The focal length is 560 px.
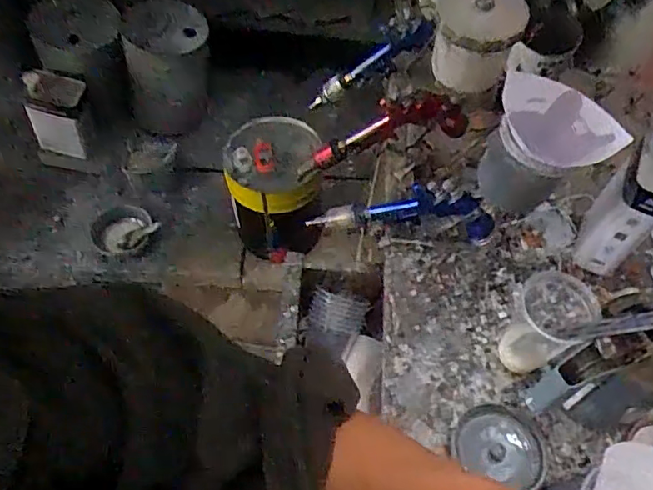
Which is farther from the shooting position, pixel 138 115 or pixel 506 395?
pixel 138 115

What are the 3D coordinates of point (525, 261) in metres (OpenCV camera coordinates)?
(0.282, 0.023, 0.792)

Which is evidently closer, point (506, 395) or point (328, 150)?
point (506, 395)

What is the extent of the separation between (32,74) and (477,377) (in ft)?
4.598

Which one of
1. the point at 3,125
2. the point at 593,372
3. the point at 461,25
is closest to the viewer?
the point at 593,372

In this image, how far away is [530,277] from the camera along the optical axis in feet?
2.539

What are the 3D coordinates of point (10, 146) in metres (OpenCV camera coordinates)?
(-0.920, -0.287, 1.632)

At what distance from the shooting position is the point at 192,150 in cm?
171.0

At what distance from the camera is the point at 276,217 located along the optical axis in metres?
1.502

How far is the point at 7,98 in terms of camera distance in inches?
60.41

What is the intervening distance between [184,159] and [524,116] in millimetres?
1297

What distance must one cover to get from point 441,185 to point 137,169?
4.185 ft

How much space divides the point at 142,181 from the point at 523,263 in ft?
4.300

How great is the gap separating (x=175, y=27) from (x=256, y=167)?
0.555 m

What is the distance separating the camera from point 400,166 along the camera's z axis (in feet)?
2.878

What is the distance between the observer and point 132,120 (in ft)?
5.583

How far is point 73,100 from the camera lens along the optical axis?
1.659 m

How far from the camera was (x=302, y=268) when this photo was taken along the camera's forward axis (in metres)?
0.874

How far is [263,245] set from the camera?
1.638 meters

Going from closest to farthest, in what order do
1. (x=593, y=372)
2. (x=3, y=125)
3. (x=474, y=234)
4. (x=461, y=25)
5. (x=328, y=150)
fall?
(x=593, y=372) < (x=461, y=25) < (x=474, y=234) < (x=328, y=150) < (x=3, y=125)

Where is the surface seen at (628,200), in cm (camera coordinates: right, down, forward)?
(36.9, -5.4, 68.5)

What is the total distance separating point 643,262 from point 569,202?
138mm

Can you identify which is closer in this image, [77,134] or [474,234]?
[474,234]
